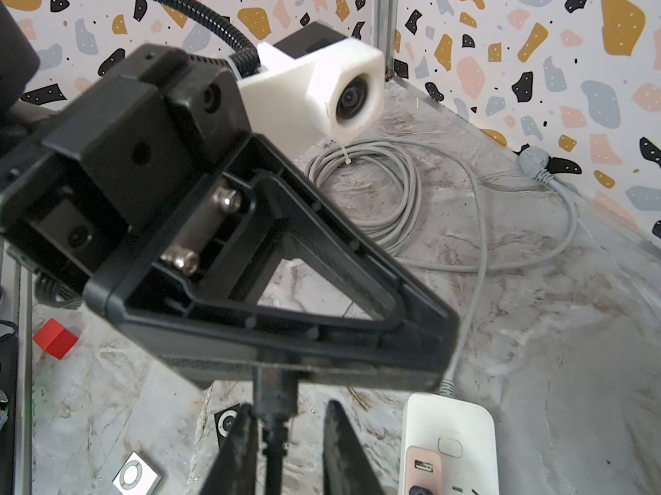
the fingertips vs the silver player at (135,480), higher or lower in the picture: higher
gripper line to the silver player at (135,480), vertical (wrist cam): 27.5 cm down
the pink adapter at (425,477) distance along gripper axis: 8.8 cm
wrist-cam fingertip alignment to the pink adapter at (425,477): 9.5 cm right and 18.0 cm down
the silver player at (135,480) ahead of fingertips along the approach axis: 13.6 cm
